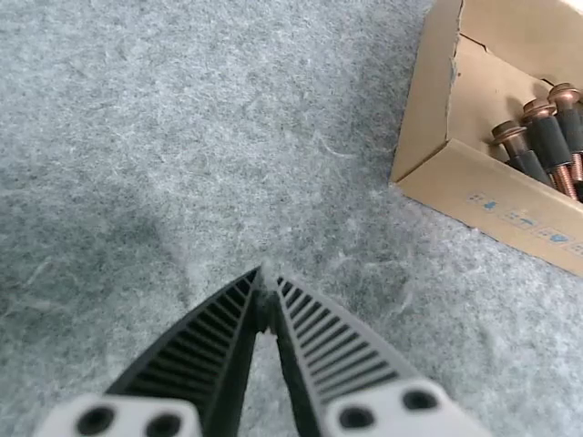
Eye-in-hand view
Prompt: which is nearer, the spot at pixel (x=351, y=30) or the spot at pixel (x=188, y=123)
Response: The spot at pixel (x=188, y=123)

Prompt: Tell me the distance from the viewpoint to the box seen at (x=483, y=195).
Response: 0.207 meters

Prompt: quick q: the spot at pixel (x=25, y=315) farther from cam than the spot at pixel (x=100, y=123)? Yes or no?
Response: No

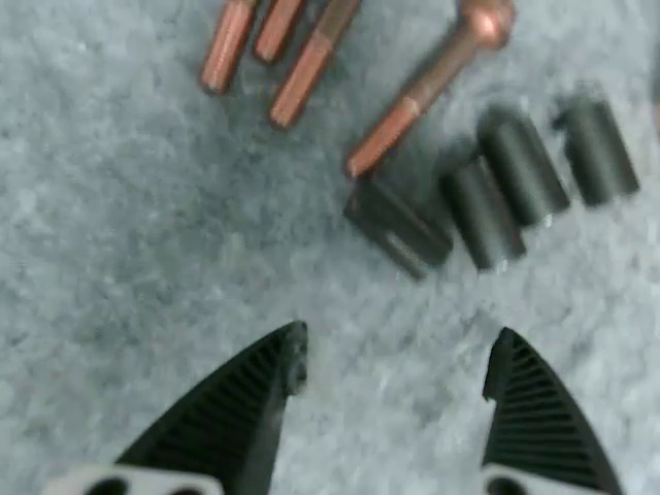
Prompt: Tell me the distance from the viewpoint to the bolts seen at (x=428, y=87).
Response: 0.154 meters

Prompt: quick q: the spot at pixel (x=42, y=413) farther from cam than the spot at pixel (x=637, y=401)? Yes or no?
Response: No

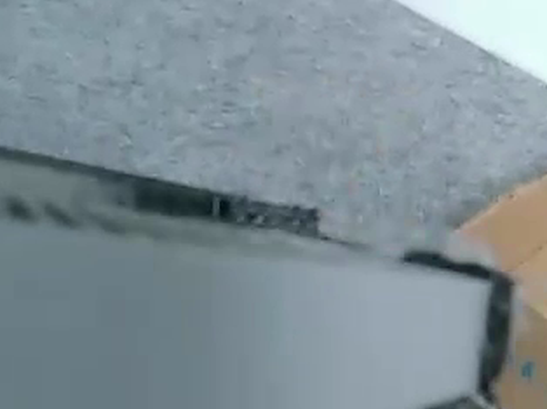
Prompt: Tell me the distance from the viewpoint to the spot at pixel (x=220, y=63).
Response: 0.440 meters

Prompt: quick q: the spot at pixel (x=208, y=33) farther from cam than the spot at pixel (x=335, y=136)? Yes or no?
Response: Yes

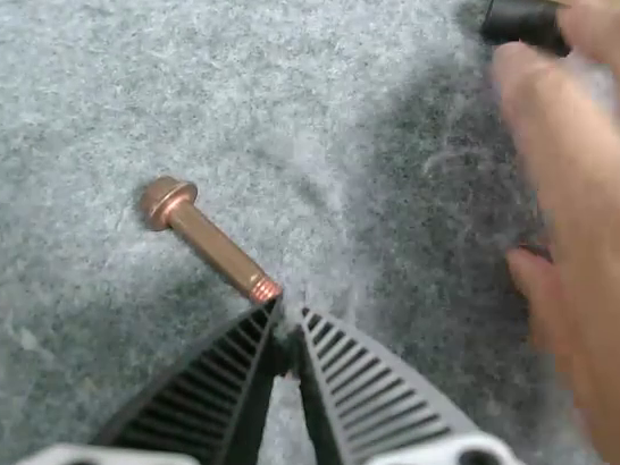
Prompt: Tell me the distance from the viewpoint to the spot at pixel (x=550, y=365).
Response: 0.157 meters

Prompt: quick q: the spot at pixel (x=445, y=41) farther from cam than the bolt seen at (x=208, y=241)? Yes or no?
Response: Yes

